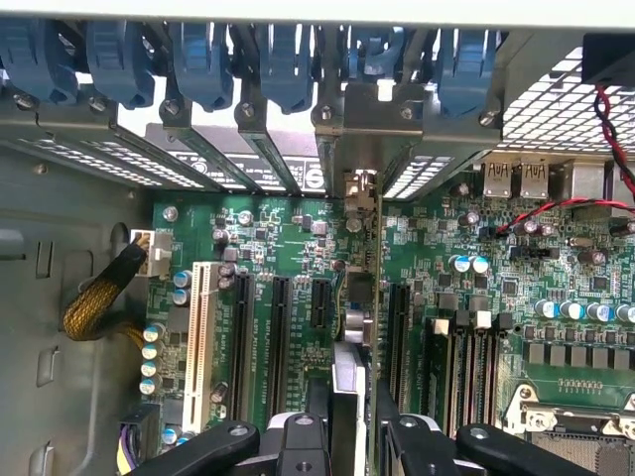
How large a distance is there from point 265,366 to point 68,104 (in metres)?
0.153

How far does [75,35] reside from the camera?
9.5 centimetres

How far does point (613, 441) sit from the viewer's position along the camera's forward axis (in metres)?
0.197

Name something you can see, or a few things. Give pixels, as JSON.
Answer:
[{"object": "gpu", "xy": [354, 307]}]

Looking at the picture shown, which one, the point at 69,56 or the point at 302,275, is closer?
the point at 69,56

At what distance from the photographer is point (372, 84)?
0.099 metres

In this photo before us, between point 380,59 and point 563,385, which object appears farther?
point 563,385

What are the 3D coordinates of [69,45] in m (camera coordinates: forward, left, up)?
(0.097, 0.062, 0.050)

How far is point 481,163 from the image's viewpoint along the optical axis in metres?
0.188

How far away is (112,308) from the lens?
19.1 centimetres

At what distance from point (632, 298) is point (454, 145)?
169mm

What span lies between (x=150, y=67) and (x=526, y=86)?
10.3 centimetres

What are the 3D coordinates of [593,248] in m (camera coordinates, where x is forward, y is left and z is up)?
(0.202, -0.145, -0.003)

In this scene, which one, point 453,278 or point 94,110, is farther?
point 453,278

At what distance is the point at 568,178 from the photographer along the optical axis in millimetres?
180

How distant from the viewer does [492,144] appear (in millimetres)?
101

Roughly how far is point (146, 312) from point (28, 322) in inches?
2.87

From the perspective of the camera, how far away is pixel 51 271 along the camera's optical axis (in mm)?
153
